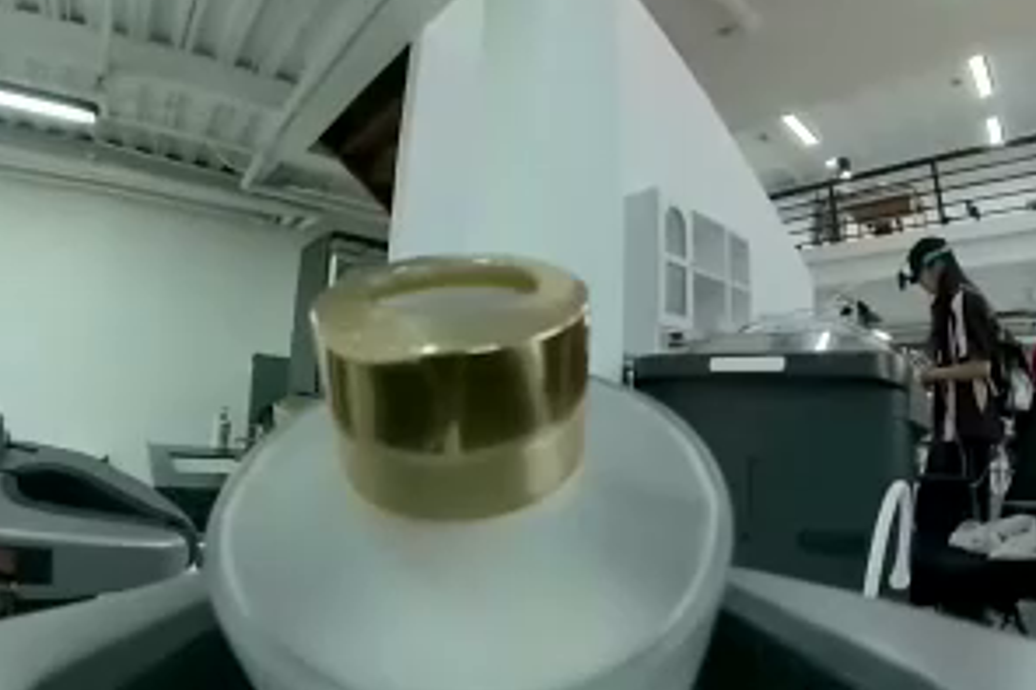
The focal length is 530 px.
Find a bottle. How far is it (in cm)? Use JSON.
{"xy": [460, 625], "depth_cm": 6.5}
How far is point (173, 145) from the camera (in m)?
3.052
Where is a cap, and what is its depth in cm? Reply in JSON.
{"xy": [449, 383], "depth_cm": 6.2}
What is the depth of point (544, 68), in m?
0.884
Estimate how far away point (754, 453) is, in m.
0.742
